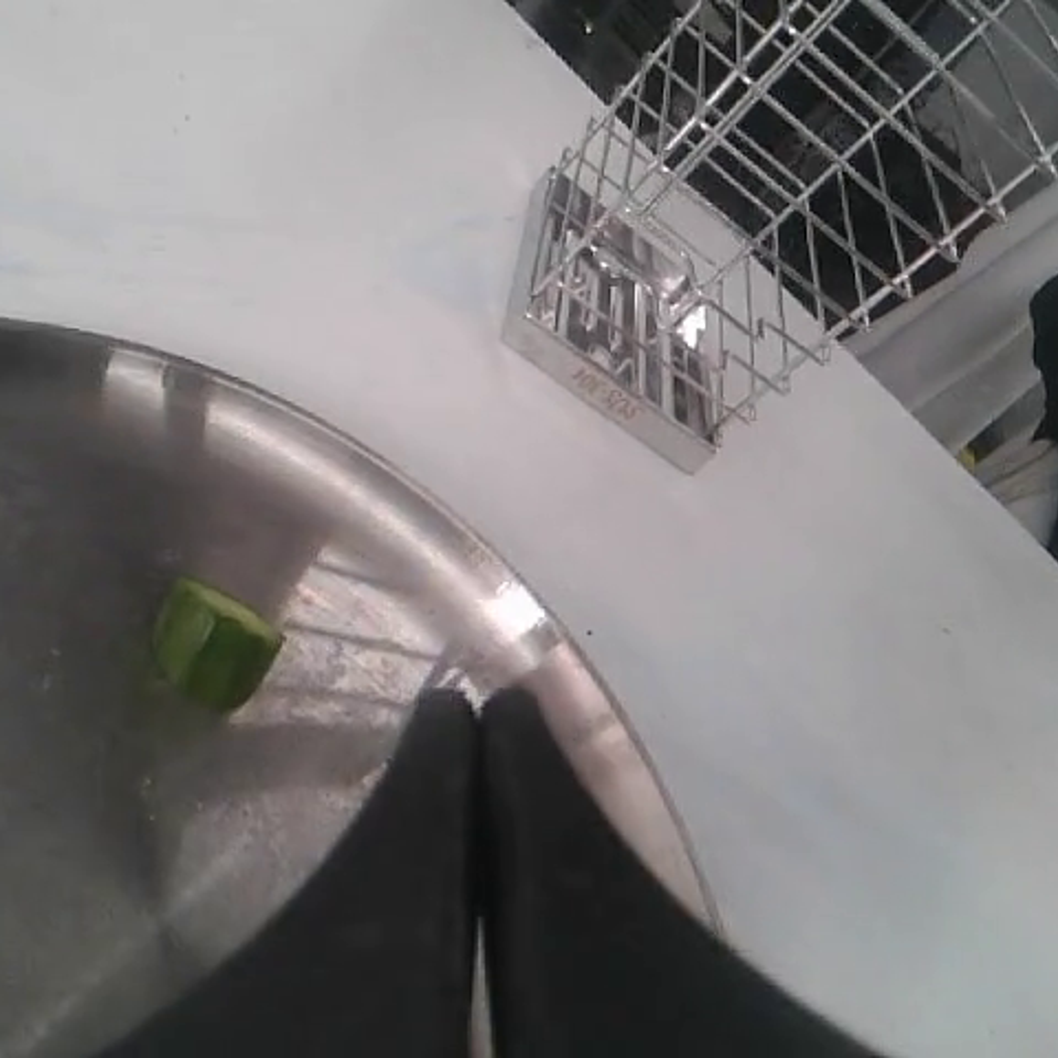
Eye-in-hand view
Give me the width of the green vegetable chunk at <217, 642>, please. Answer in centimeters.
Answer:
2.5
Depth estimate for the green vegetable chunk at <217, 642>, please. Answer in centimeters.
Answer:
22.4
